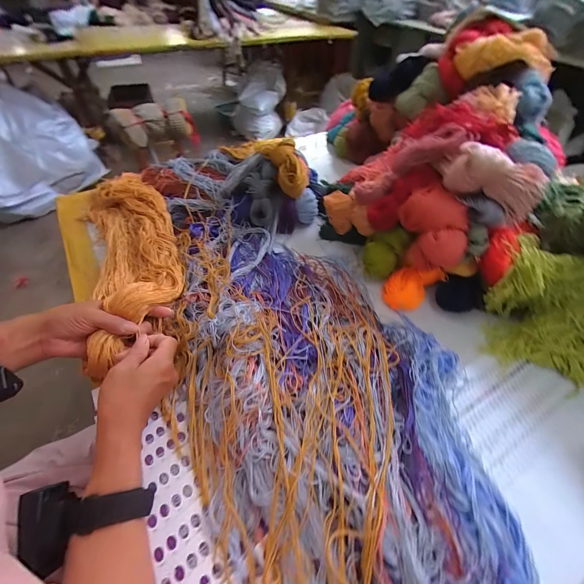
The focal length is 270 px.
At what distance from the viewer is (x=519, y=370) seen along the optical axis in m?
0.411

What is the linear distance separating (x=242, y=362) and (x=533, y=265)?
440mm

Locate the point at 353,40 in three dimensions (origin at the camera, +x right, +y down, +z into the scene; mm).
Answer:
(427, -1738, 1865)

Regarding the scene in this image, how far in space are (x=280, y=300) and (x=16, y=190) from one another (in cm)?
197.0

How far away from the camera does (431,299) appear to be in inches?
19.64

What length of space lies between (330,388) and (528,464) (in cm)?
25.9

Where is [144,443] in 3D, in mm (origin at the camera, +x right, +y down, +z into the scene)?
(-181, 186, 332)

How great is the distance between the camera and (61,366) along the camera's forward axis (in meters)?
1.060

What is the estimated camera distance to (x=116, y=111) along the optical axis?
146.3 cm

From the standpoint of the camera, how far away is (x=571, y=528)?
0.961 feet

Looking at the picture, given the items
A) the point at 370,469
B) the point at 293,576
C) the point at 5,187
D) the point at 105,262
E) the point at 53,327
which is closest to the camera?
the point at 293,576

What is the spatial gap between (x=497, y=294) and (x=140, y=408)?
0.506 m

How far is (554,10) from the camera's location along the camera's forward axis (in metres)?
1.471

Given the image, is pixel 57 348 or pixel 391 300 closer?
pixel 57 348

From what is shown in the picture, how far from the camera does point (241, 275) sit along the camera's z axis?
48.8 cm

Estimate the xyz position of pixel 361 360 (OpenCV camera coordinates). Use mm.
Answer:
(99, 97, 382)

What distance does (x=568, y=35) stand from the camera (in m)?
1.489

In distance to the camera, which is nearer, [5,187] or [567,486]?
[567,486]

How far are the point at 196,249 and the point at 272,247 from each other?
0.146 m

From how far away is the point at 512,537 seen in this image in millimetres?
287

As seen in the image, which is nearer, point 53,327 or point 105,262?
point 53,327

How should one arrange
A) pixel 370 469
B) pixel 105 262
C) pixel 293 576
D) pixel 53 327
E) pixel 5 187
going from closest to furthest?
1. pixel 293 576
2. pixel 370 469
3. pixel 53 327
4. pixel 105 262
5. pixel 5 187

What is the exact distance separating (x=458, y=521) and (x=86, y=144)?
246.0cm
